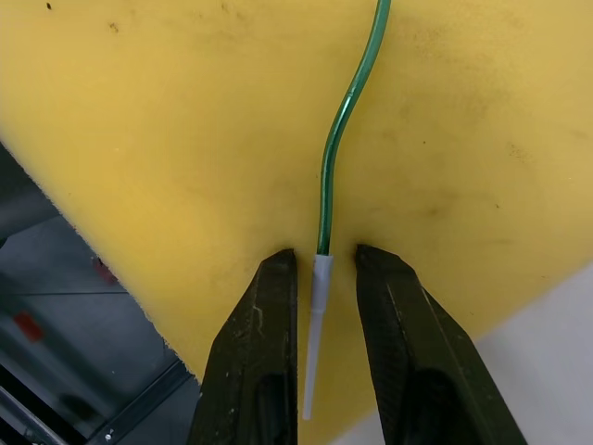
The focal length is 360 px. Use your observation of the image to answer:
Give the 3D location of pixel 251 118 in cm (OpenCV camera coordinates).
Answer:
(-1.1, -2.6, 9.2)

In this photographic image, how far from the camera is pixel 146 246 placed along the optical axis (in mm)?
95

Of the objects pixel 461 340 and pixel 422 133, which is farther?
pixel 422 133

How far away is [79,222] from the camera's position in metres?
0.093

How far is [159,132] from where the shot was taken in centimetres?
9.2

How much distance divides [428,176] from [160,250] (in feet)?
0.242

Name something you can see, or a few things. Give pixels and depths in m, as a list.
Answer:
- green candle (337, 139): 0.091 m

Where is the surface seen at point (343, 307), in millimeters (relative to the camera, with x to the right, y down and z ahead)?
(13, 24, 100)

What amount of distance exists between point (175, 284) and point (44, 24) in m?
0.073

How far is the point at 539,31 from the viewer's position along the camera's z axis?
94mm

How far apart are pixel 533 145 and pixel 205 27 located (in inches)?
3.63

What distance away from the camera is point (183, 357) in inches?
3.88

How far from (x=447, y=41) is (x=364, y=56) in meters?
0.023

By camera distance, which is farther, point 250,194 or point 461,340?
point 250,194

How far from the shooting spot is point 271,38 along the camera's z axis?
9.0 cm

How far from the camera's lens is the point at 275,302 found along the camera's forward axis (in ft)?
0.238

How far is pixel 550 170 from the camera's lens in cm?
9.9
